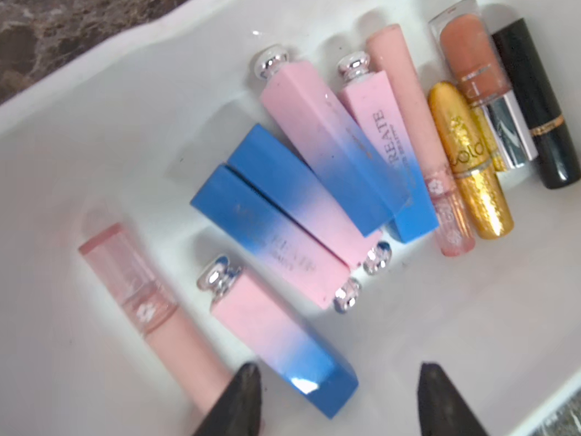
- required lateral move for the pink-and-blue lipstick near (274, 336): left
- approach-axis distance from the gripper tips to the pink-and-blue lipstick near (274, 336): 0.05 meters
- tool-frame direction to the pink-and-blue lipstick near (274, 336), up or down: down
